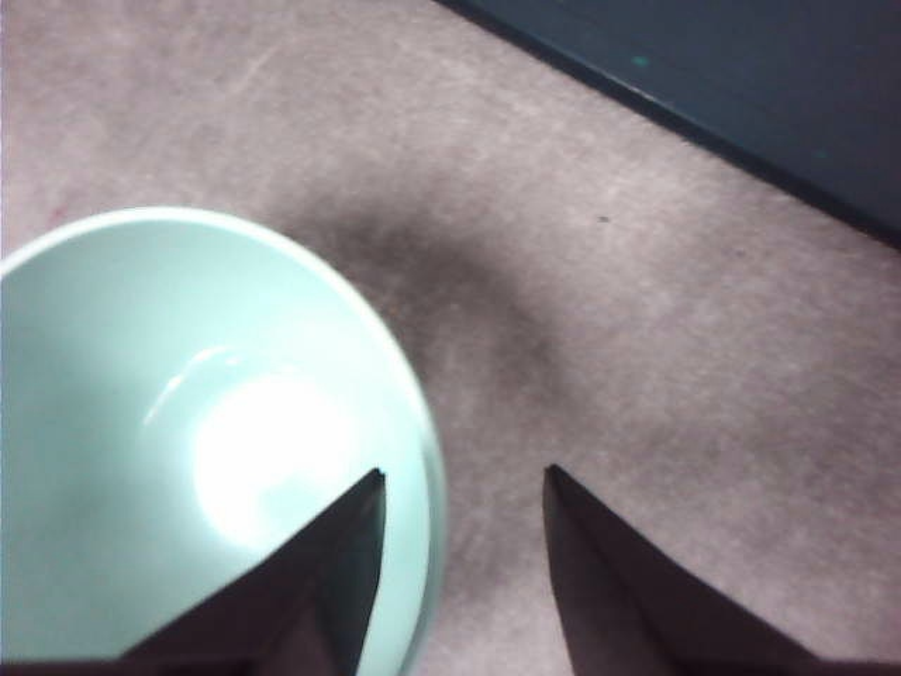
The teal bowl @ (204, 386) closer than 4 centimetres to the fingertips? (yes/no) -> No
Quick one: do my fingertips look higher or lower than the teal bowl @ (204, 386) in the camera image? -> Lower
